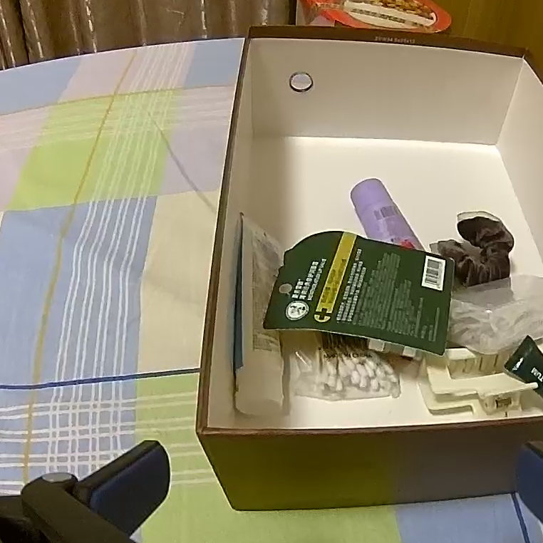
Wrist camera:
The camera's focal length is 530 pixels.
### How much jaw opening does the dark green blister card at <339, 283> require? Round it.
The width of the dark green blister card at <339, 283> is 11 cm.

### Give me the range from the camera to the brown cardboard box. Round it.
Seen from the camera, the brown cardboard box lies at a depth of 47 cm.

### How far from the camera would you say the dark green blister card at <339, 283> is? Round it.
Looking through the camera, the dark green blister card at <339, 283> is about 33 cm away.

